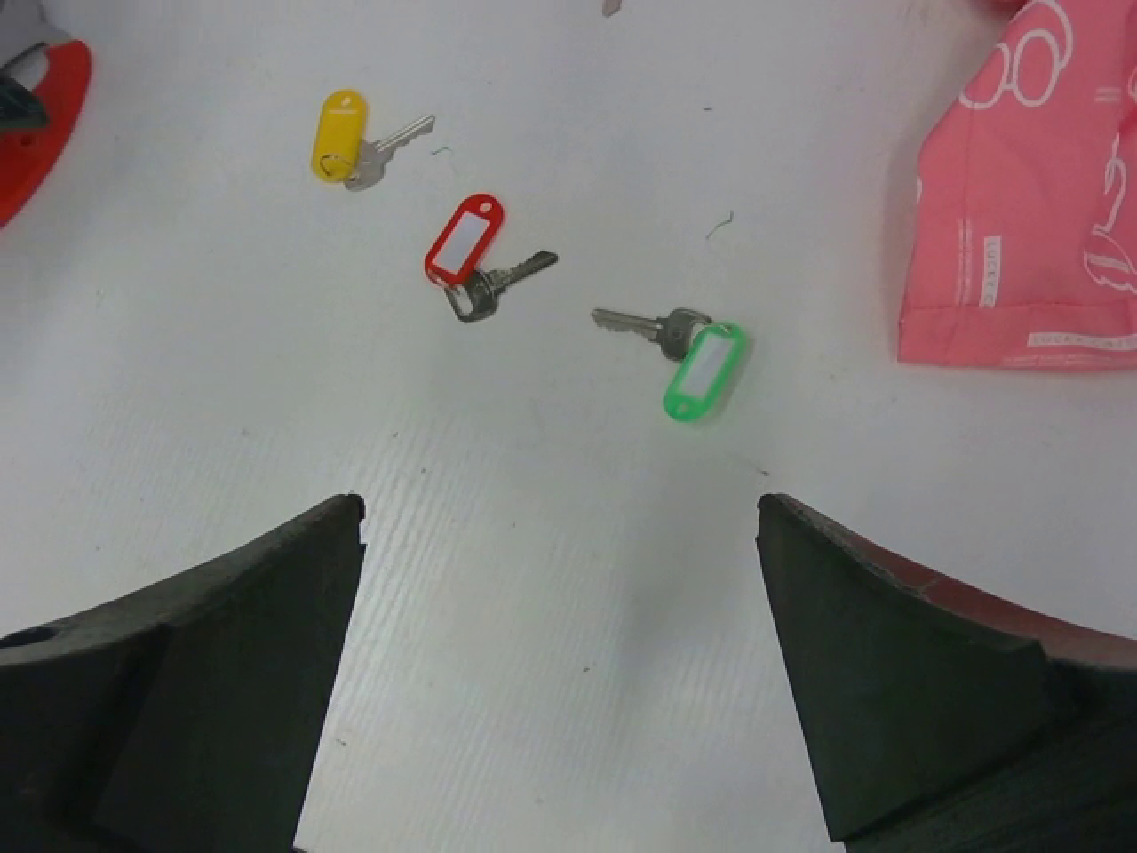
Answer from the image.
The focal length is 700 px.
- Which direction, right or left from the camera's perspective, does the green-tagged key located at (x=704, y=377) travel if someone pushes it directly away from the red-tagged key located at (x=468, y=235)? Return JSON.
- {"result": "right"}
- From the camera, which is not to the left of the other, the yellow tag located at (x=341, y=128) or the green-tagged key located at (x=704, y=377)? Return JSON.
- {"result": "the green-tagged key"}
